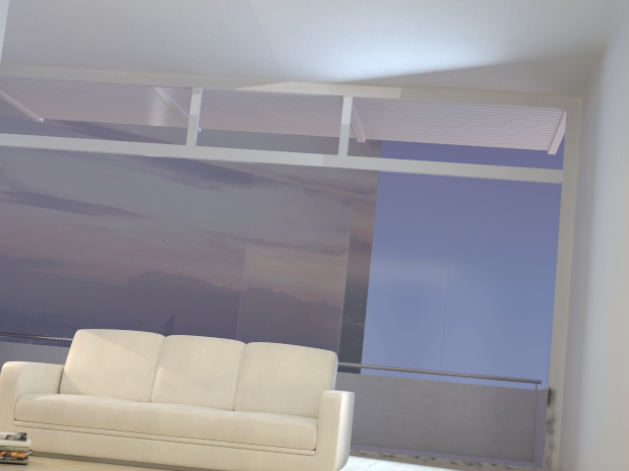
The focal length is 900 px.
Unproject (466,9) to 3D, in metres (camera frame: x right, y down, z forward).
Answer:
(1.18, -1.75, 7.03)

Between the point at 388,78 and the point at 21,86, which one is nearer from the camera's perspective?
the point at 388,78

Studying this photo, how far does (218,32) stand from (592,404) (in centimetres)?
447

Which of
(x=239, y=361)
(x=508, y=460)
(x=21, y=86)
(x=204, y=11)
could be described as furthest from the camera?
(x=21, y=86)

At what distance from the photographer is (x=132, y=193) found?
14003 millimetres

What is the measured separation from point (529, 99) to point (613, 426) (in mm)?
4080

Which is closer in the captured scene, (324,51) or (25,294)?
(324,51)

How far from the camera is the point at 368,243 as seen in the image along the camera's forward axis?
28.7 feet

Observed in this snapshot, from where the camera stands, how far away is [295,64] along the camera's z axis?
8.62m

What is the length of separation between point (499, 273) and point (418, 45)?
2281 mm

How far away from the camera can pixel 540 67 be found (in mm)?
8009

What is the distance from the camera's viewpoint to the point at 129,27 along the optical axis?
8196mm

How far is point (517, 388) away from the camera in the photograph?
8275 mm

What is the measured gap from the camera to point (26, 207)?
13168mm

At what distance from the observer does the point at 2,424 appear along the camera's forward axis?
5642mm

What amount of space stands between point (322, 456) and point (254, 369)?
979 millimetres

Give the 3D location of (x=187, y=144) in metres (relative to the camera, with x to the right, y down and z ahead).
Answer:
(-1.26, -0.90, 9.17)

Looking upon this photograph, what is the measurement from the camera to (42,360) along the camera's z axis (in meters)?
10.2

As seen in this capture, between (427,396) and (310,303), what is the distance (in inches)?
56.6

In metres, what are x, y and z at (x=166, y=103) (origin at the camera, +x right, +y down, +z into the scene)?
(-1.61, -1.43, 10.00)

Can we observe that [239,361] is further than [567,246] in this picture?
No

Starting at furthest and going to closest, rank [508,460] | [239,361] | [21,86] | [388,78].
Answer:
[21,86] → [388,78] → [508,460] → [239,361]

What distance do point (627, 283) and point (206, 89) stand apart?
519 centimetres
